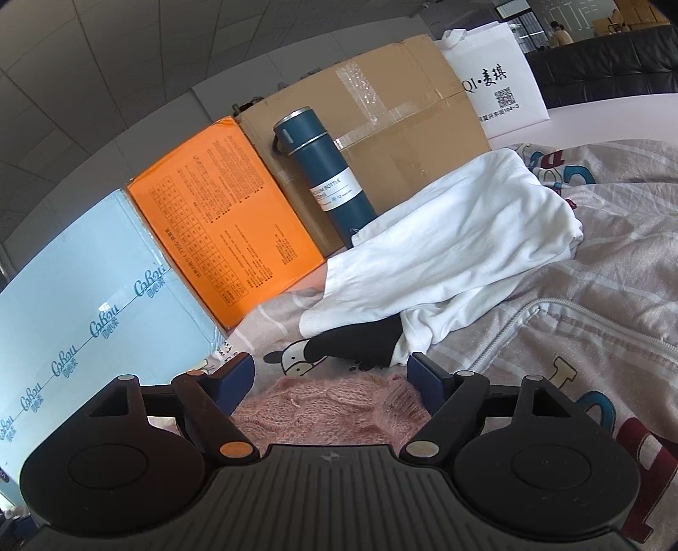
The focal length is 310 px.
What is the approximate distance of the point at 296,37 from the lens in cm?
346.5

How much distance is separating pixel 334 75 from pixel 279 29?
3.860 metres

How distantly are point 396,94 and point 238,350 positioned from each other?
478 mm

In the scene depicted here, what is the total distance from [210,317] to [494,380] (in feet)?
1.245

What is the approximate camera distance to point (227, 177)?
43.6 cm

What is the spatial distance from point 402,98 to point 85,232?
21.03 inches

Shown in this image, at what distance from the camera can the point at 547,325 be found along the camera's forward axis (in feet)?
0.504

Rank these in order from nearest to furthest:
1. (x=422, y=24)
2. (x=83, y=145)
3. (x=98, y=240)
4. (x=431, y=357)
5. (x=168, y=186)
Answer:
(x=431, y=357) < (x=98, y=240) < (x=168, y=186) < (x=83, y=145) < (x=422, y=24)

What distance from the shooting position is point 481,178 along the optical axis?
29.4cm

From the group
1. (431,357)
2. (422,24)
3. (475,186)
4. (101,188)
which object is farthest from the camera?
(422,24)

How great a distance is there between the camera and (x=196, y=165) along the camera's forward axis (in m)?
0.419

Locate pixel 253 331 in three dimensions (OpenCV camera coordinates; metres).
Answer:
(-0.092, 0.061, 0.381)

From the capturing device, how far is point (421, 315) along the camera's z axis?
0.206 metres

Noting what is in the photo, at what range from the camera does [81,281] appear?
12.56 inches

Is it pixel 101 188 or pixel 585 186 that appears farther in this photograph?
pixel 101 188

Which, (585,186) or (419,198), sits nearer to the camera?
(585,186)

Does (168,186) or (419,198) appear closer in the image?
(419,198)

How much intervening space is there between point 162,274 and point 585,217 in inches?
18.33

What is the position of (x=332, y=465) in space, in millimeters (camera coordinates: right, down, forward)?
(1, 34, 52)

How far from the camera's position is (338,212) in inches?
16.76

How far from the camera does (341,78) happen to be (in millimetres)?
443

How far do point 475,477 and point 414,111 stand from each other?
565 mm

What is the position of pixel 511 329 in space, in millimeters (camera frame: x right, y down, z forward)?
(113, 29, 169)
